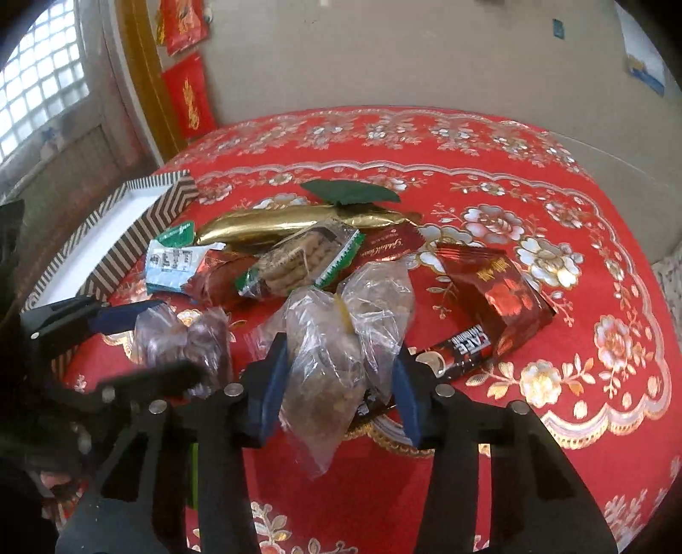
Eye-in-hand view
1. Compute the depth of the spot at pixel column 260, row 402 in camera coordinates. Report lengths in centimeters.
Around 7.2 centimeters.
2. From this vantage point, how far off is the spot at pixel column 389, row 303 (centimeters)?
Around 10.7 centimeters.
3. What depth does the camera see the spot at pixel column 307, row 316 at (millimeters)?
Around 108 millimeters.
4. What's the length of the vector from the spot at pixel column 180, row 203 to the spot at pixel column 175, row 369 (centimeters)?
Around 24.6 centimeters.
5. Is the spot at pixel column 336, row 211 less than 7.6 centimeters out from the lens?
No.
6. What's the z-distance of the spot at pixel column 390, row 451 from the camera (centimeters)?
Around 10.2 centimeters.
